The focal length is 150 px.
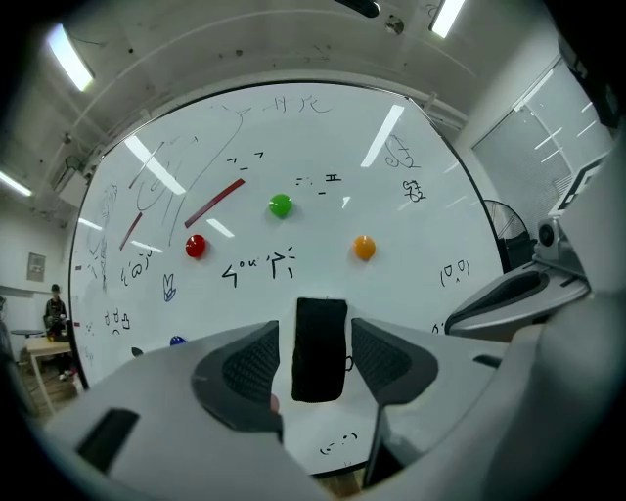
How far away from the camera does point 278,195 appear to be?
18.3cm

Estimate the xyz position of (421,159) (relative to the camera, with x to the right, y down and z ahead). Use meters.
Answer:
(0.232, -0.194, 0.250)

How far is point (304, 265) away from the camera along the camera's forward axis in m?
0.176

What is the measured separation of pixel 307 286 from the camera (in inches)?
6.74

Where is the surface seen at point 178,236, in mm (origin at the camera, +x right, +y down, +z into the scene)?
(-194, -19, 168)

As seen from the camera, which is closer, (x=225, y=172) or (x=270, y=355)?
(x=270, y=355)

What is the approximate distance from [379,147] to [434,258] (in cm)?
22.8

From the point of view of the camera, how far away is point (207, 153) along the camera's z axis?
202mm

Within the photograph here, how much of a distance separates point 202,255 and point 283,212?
120 mm

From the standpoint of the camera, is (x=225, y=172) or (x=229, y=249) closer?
(x=229, y=249)

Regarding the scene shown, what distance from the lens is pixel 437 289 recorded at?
0.611 ft

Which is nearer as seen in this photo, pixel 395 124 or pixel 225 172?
pixel 225 172

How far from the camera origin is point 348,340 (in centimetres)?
13.5

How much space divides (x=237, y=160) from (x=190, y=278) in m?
0.190

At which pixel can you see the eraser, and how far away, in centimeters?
[321, 347], 14.1 centimeters

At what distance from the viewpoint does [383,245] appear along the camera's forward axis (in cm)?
19.3

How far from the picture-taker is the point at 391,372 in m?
0.053

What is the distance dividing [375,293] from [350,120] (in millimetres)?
341
